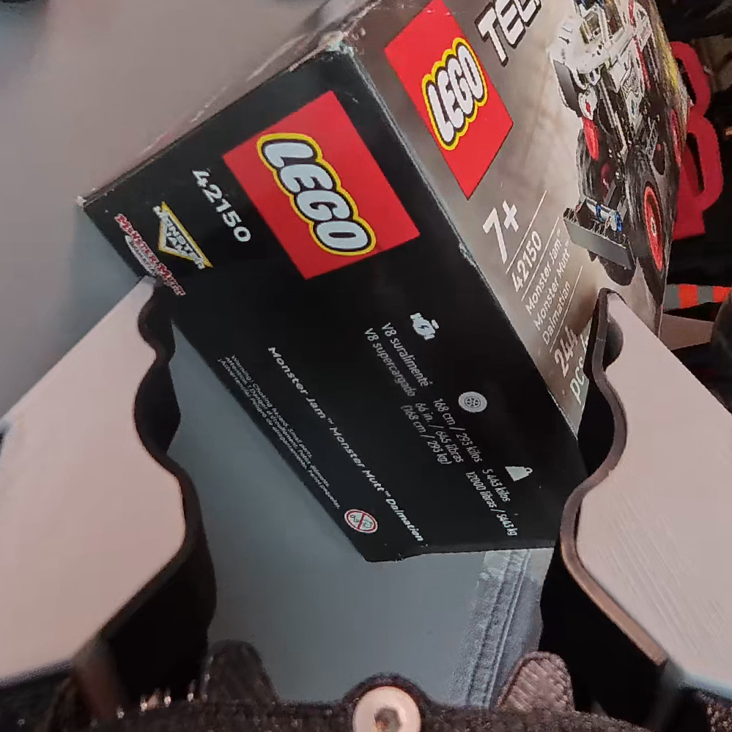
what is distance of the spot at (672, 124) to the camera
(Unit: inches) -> 10.7 inches
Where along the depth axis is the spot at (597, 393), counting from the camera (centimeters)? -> 9.9 centimeters
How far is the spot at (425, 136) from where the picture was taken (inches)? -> 4.2 inches
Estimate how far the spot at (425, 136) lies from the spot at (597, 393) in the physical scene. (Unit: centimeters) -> 5.5 centimeters
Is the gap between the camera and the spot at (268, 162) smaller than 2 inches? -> no
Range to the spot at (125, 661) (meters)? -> 0.066 meters
